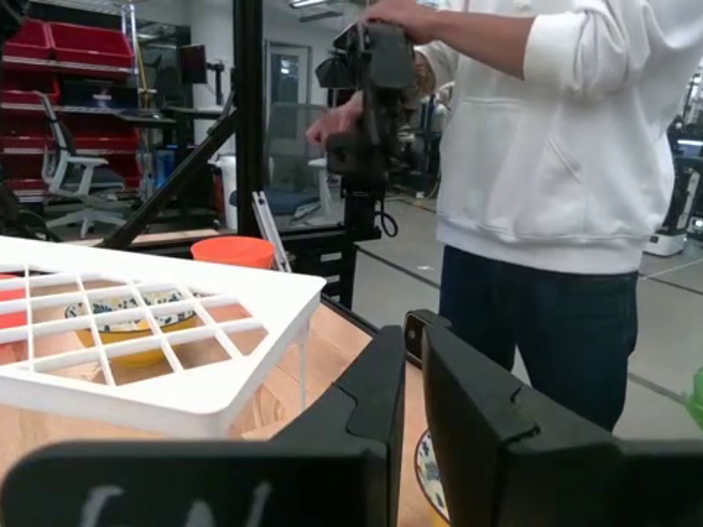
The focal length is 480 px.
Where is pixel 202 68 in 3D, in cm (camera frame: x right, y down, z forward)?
(-110.3, -145.6, 358.3)

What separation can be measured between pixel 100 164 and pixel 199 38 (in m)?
1.221

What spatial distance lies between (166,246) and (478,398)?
82.1 cm

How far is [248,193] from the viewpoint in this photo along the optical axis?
0.791 metres

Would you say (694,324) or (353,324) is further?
(694,324)

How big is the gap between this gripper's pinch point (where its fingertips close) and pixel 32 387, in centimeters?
14.2

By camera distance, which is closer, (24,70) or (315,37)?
(24,70)

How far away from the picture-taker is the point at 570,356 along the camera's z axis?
24.38 inches

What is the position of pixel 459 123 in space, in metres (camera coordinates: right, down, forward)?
(0.158, -0.205, 0.689)

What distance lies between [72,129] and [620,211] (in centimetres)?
397.0

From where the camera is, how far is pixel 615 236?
1.897ft

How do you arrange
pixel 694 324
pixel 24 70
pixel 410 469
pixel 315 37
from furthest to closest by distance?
1. pixel 315 37
2. pixel 24 70
3. pixel 694 324
4. pixel 410 469

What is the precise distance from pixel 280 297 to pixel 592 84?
1.521 feet

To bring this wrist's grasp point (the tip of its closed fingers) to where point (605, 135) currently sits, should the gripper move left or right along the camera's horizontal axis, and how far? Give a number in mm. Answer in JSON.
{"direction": "right", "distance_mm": 292}

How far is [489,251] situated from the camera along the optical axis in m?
0.669

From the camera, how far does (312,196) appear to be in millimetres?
3138

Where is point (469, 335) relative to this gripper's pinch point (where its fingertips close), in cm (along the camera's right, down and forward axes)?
(18.2, 10.1, 67.1)

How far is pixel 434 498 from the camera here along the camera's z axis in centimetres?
25.9

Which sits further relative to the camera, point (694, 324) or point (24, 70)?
point (24, 70)

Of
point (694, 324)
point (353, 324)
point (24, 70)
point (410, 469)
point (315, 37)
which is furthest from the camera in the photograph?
point (315, 37)

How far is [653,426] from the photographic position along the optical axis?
66.30 inches

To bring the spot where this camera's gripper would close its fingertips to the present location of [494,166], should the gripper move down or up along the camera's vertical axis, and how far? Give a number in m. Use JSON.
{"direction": "up", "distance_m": 0.154}

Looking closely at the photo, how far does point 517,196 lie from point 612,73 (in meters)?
0.177

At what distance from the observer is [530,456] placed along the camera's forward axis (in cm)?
5.4

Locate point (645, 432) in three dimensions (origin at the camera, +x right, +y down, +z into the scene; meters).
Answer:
(1.061, 0.611, 1.644)

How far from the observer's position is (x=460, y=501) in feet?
0.253

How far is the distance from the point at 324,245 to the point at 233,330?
0.671 m
